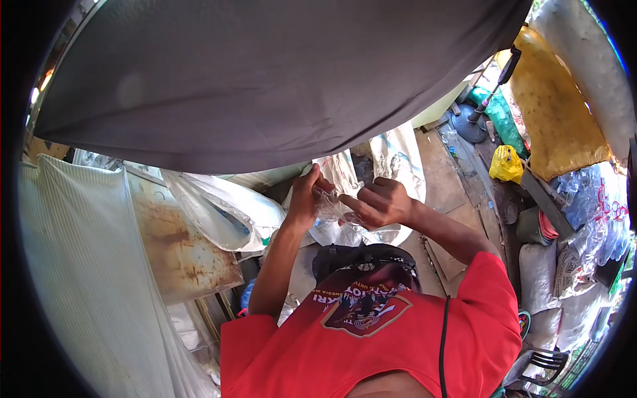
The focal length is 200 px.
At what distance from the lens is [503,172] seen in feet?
4.174

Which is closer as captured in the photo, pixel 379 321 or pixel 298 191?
pixel 379 321

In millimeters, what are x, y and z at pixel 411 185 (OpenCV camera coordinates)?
(478, 2, 1160)

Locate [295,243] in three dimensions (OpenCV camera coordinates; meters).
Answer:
(-0.072, 0.112, 0.381)

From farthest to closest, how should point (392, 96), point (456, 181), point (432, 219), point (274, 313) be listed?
point (456, 181) > point (392, 96) > point (274, 313) > point (432, 219)

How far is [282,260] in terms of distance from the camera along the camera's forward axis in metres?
0.375

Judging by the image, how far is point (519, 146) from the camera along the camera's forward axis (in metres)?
1.211

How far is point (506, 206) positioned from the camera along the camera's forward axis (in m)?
1.235

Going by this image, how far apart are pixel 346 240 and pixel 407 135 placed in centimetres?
72.6

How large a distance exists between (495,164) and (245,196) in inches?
74.42

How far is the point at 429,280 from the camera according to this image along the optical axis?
52.26 inches

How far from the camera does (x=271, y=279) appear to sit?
1.214ft

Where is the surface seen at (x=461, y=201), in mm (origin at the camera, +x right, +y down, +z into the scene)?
(1004, 122, 1358)

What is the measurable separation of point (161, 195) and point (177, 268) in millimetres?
403

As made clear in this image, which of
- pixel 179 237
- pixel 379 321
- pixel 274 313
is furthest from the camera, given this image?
pixel 179 237

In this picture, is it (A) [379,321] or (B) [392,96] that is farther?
(B) [392,96]

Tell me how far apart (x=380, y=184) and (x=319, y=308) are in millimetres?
269

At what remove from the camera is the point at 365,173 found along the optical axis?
133.7 centimetres

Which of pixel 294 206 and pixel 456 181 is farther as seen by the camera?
pixel 456 181

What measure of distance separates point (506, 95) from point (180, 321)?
2.911m

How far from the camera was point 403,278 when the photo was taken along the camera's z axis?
43.5 centimetres

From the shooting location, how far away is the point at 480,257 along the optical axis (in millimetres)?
302

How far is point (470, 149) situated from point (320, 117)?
1.469 m
